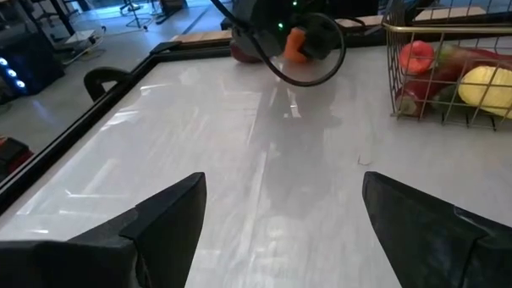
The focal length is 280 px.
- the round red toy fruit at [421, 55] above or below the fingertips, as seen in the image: above
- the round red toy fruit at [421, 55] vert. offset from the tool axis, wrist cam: 4 cm up
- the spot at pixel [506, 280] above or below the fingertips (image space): below
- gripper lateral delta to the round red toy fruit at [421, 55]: 20 cm to the right
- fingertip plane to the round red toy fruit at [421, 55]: 27 cm
